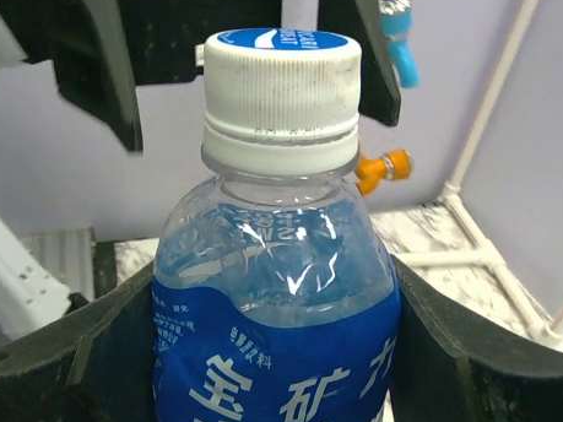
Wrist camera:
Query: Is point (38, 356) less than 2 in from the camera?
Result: no
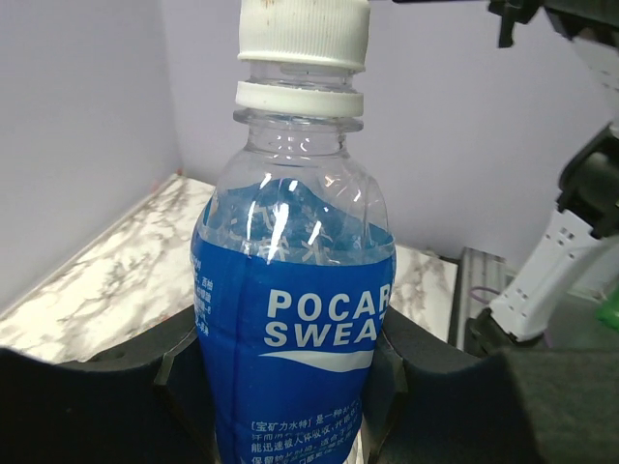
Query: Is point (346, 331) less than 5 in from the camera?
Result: yes
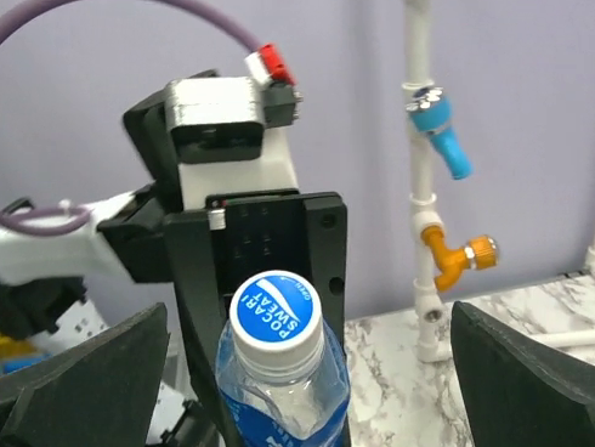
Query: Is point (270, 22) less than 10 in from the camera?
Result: no
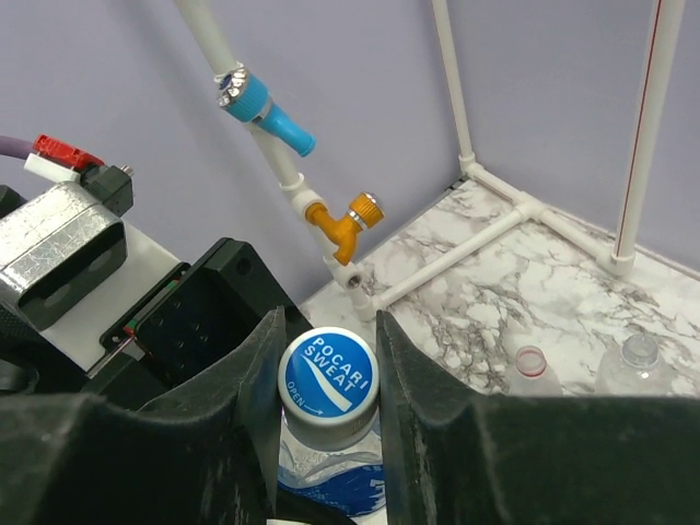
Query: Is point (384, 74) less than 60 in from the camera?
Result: yes
